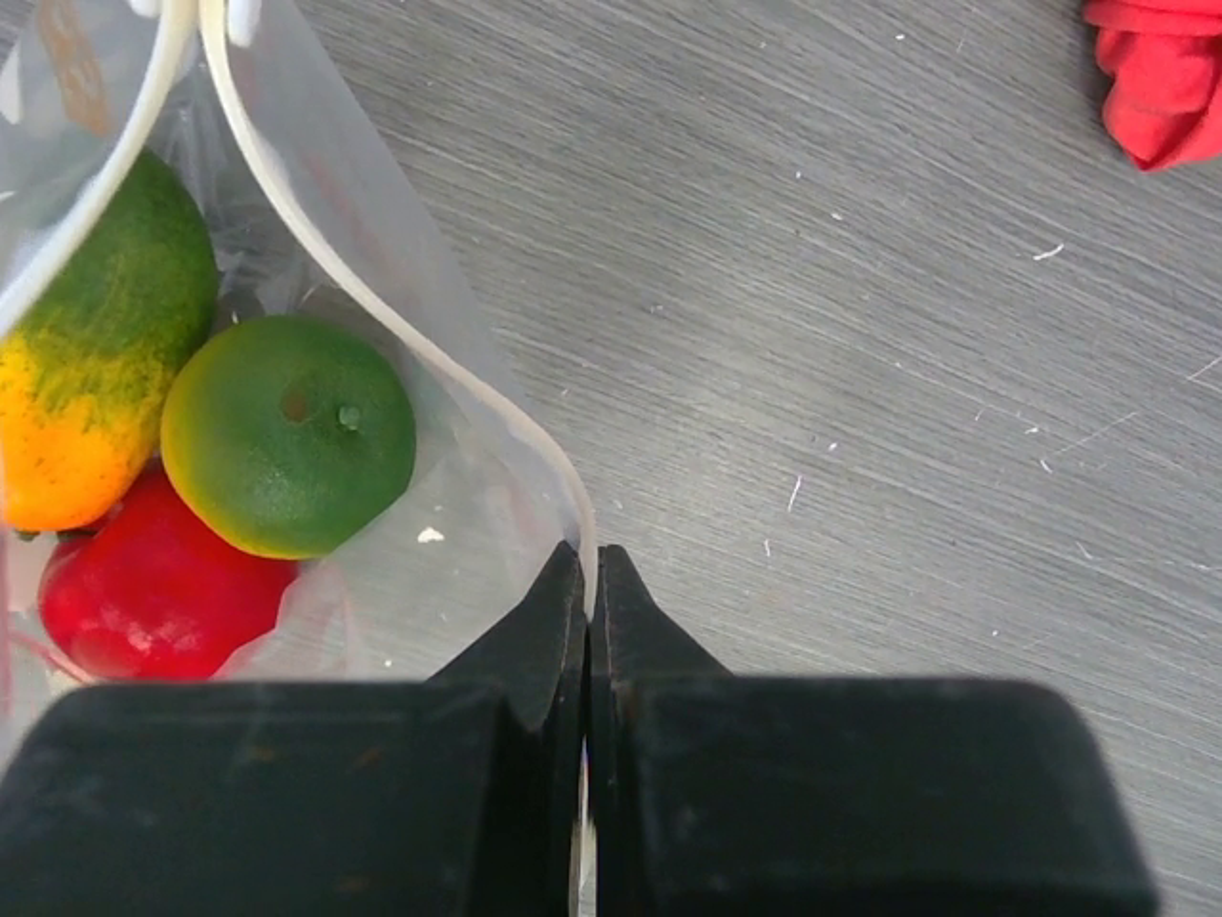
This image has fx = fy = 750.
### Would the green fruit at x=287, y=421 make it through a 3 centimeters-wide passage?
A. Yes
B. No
B. No

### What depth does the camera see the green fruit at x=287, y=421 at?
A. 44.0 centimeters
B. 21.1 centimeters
B. 21.1 centimeters

